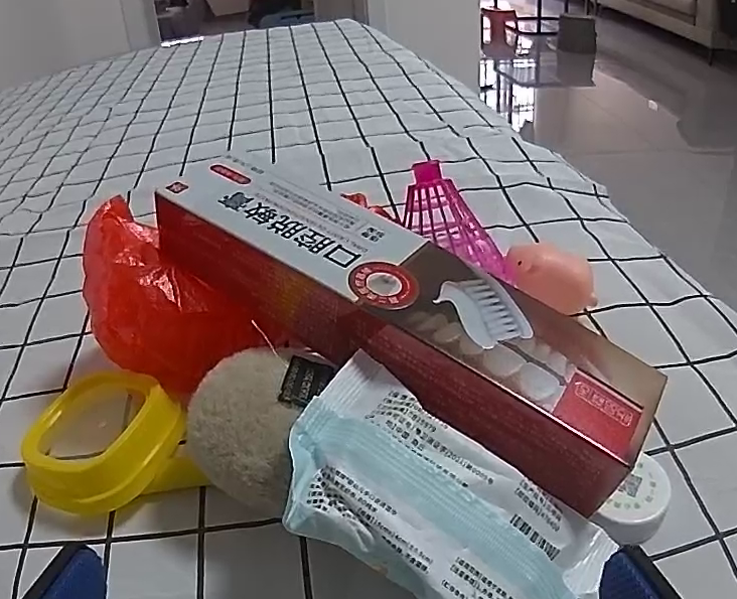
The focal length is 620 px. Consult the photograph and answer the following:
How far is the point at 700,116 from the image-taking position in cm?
278.4

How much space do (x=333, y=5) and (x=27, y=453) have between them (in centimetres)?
267.9

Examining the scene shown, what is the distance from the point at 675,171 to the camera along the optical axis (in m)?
2.197

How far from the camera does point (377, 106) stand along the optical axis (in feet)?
1.940

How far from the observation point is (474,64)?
7.470 ft

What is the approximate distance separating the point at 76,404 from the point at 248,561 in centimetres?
11.4

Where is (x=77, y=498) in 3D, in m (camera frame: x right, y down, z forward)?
(-0.112, 0.074, 0.209)

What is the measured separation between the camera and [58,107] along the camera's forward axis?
0.756 metres

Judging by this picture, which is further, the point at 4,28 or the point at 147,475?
the point at 4,28

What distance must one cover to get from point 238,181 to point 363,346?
9.5 centimetres

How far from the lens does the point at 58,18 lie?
1772mm

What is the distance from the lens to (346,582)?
0.196m

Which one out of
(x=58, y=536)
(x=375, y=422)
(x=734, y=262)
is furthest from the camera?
(x=734, y=262)

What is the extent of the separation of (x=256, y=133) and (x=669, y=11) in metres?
4.612

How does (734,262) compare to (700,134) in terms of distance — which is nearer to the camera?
(734,262)

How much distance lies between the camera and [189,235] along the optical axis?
23.9 centimetres

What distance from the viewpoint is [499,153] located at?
1.544 ft

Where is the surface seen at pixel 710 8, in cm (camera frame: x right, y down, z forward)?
(233.4, -208.0, 346.2)

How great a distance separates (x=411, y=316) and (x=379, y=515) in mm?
69

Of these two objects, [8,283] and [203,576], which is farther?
[8,283]

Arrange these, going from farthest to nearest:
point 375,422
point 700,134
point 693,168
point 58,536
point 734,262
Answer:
1. point 700,134
2. point 693,168
3. point 734,262
4. point 58,536
5. point 375,422

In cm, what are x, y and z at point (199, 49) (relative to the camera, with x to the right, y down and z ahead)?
(-26.9, -41.3, 92.6)

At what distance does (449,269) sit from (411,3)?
2.143 meters
